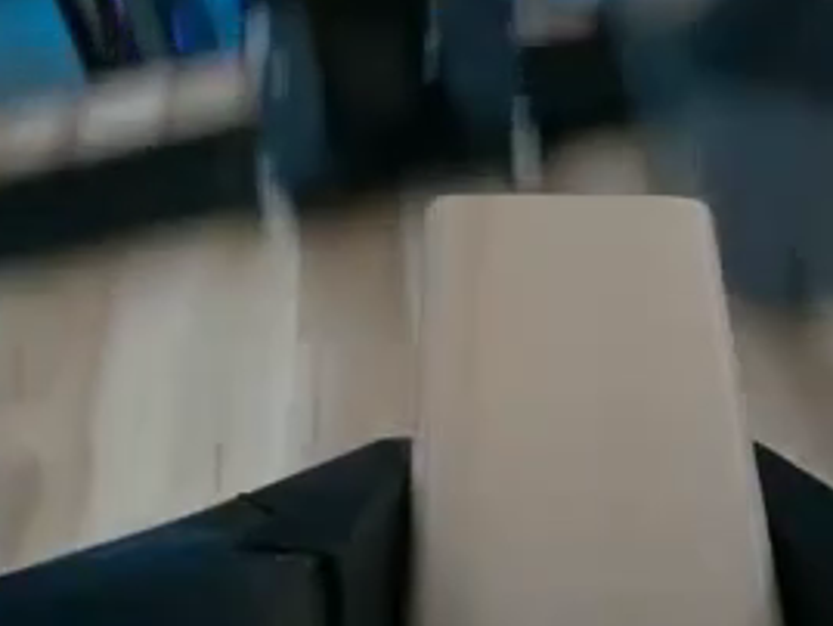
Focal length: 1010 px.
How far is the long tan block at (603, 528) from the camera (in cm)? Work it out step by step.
Physical size ≈ 2.9 cm
Edge pixels: (413, 528), (766, 528)
Size in pixels = 766 - 413 = 353 px
Distance = focal length · physical size / size in pixels = 1010 · 2.9 / 353 = 8.3 cm
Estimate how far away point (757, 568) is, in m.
0.081
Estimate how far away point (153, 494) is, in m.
0.314
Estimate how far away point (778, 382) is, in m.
0.299
